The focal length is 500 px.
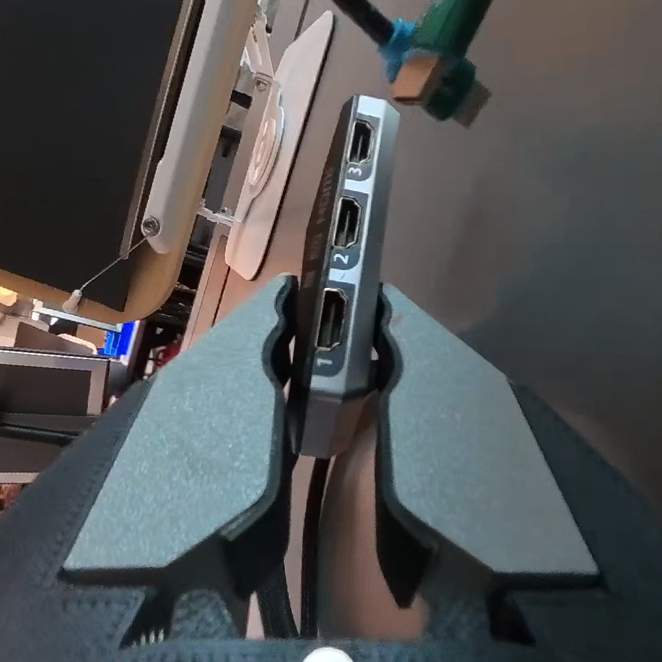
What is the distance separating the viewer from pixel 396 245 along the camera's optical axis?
0.224 metres

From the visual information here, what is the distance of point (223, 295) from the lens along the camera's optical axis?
54.9cm

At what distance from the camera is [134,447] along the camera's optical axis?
0.265 ft

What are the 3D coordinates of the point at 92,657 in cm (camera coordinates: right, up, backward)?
(-2.6, -3.6, -5.5)

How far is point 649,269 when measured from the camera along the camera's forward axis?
4.51 inches

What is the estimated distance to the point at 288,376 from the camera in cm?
11.8

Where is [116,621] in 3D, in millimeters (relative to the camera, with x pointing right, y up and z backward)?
(-25, -34, -58)

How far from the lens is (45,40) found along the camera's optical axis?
0.342 metres

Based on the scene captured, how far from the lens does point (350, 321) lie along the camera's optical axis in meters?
0.112

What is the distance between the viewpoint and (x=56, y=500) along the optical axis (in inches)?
2.86

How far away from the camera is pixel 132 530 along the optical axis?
0.069 metres
